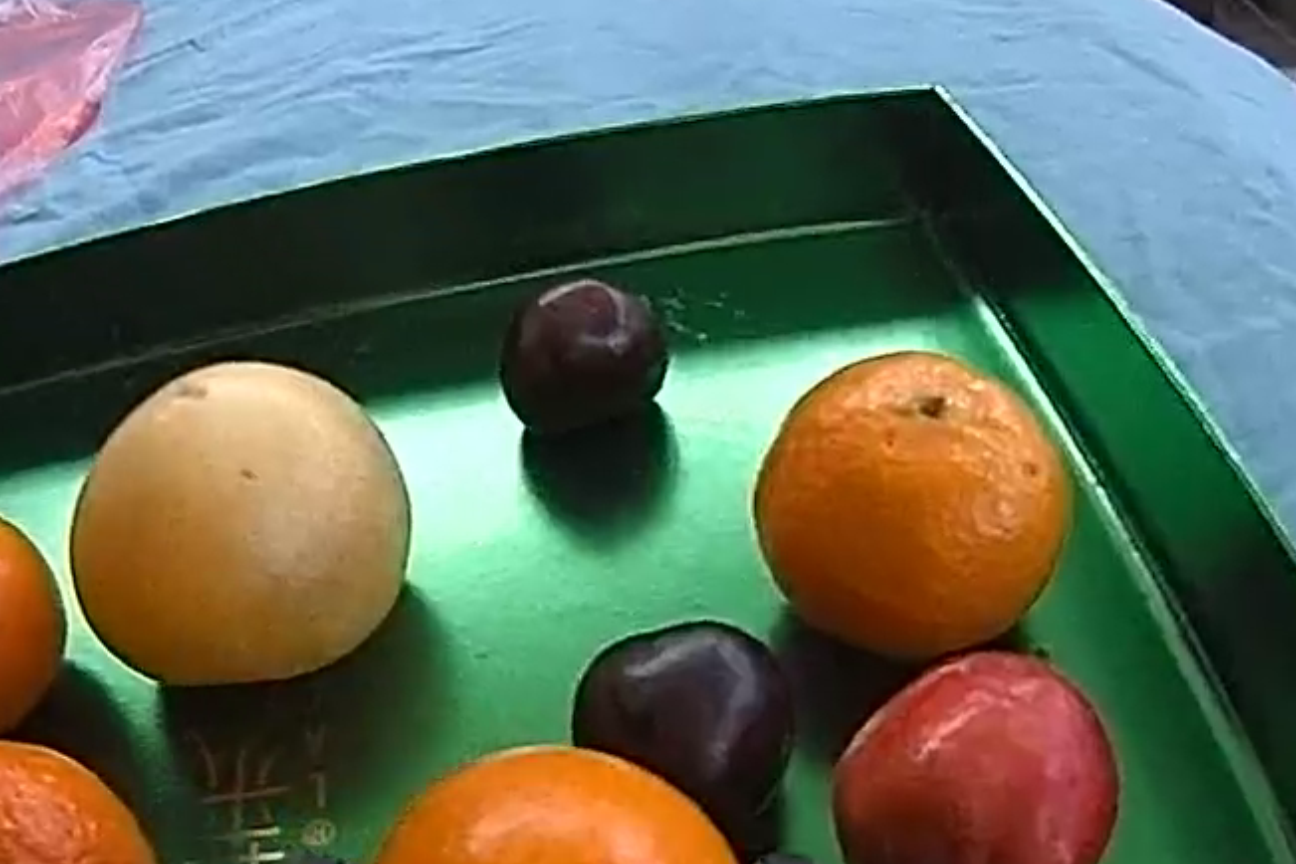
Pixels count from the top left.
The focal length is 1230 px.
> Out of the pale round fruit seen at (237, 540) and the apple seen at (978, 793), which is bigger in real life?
pale round fruit
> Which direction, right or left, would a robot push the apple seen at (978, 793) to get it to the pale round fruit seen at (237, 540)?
left
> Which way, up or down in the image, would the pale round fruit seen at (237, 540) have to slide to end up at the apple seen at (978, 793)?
down
